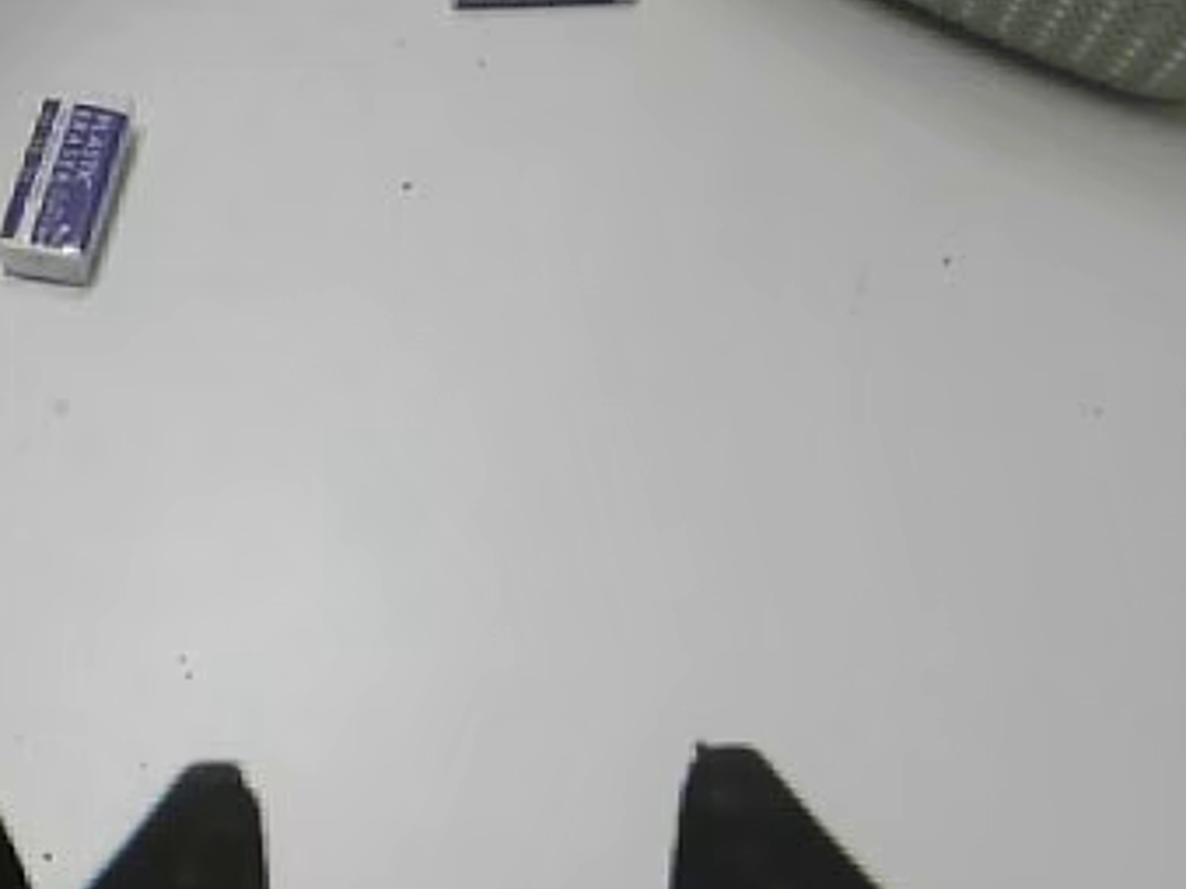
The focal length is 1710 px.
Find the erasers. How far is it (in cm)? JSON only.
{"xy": [64, 183], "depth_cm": 38.5}
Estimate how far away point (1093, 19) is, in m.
0.42
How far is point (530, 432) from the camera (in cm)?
37.8
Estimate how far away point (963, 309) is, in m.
0.41
